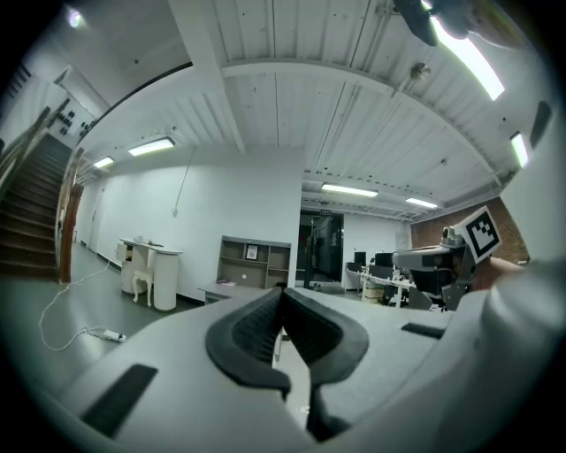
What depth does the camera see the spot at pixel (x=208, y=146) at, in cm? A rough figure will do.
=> About 208 centimeters
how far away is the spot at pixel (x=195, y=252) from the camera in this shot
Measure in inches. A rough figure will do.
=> About 68 inches
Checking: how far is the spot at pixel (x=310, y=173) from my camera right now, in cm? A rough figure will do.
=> About 276 centimeters
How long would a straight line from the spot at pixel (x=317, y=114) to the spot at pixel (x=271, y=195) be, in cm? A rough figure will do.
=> About 129 centimeters
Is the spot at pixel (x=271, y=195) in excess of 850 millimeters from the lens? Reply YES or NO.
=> YES
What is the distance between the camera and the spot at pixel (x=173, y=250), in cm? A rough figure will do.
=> About 136 centimeters
